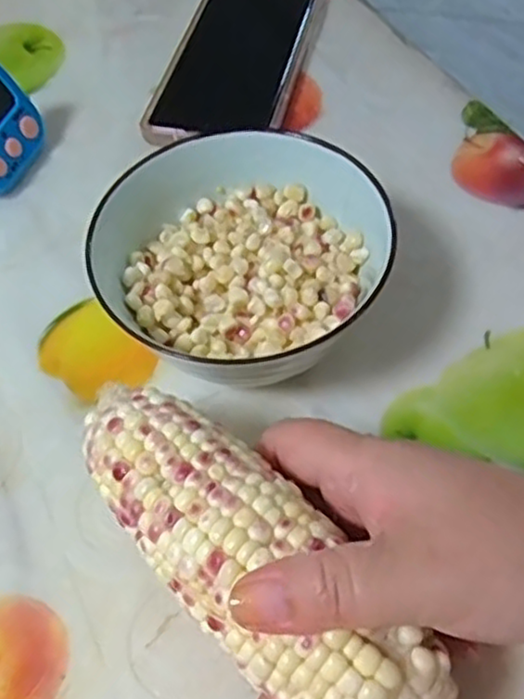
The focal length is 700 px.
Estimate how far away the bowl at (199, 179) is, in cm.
31.6
